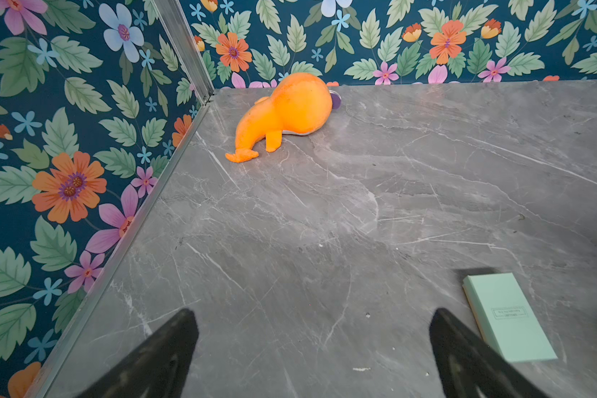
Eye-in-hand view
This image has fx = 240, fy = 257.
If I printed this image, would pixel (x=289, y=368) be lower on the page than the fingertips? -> yes
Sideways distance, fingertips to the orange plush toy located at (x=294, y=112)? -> 4.2 centimeters to the left
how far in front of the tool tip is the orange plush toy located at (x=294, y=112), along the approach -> 38.2 centimeters
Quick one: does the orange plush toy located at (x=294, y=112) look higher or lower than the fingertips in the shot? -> higher
